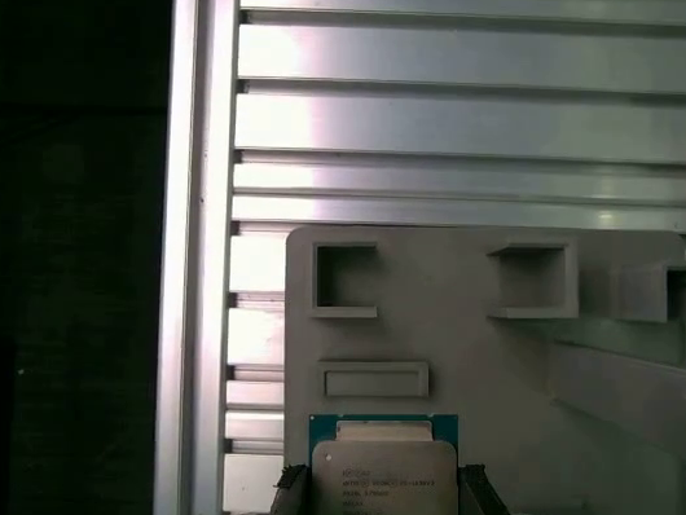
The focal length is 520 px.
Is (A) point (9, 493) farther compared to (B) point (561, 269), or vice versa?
(A) point (9, 493)

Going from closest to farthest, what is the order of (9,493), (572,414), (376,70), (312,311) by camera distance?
(312,311), (572,414), (376,70), (9,493)

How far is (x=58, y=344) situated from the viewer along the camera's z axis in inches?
43.92

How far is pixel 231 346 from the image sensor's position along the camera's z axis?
282mm

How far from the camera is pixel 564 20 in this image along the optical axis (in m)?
0.292

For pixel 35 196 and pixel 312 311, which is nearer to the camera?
pixel 312 311

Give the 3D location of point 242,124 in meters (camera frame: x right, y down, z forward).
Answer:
(-0.056, -0.074, 0.291)

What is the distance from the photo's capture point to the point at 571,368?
247mm

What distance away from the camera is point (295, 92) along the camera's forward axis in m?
0.293

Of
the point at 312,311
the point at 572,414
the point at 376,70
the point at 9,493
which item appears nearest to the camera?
the point at 312,311

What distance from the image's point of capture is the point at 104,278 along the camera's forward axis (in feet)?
3.696

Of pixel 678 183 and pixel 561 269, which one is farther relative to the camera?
pixel 678 183

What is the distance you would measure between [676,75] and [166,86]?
1.076 m

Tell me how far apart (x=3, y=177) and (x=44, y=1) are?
406mm

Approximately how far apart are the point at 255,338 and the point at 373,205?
3.87 inches

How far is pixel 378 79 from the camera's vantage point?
0.291 m

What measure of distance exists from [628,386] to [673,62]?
20.1cm

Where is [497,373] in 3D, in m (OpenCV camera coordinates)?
(0.083, 0.062, 0.271)

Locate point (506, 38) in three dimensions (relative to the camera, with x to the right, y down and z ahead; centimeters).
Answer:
(9.2, -12.4, 29.2)

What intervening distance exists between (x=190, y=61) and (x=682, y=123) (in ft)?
0.913

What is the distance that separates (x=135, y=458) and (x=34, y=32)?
97.2 cm

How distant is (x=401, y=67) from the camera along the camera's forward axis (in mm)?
291

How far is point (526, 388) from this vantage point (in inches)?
10.63
